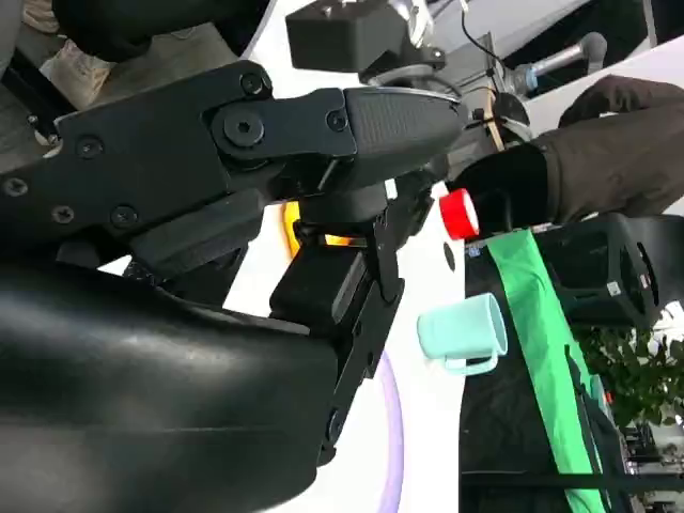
How far away from the viewer does pixel (662, 142) sit?
[A] 2.1 meters [B] 1.2 meters
B
How far into the scene is pixel (560, 159), counting from the camera?
[A] 0.7 meters [B] 1.2 meters [C] 2.1 meters
B
In this picture, how far from the camera is pixel (635, 168)?
[A] 1.9 meters [B] 0.8 meters [C] 2.8 meters [D] 1.2 meters
D
How far into the scene is pixel (570, 166), counting from the camera?
[A] 1.2 meters [B] 2.0 meters [C] 0.8 meters
A
What's the camera depth reading for pixel (670, 166)?
[A] 1.2 meters [B] 0.8 meters [C] 0.6 meters [D] 0.4 meters
A
